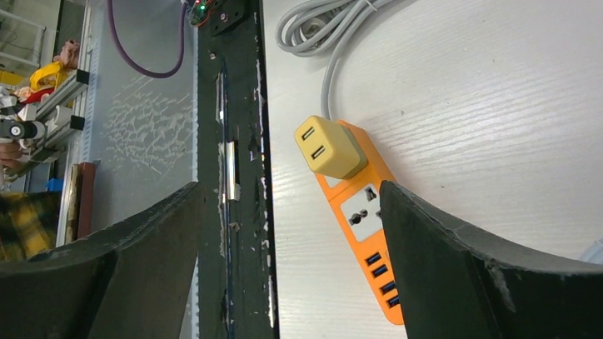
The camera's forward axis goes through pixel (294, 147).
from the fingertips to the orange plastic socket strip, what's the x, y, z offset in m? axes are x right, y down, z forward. 0.056, 0.059, 0.115
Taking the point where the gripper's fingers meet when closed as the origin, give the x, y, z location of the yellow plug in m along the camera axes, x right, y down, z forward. 0.027, -0.013, 0.098
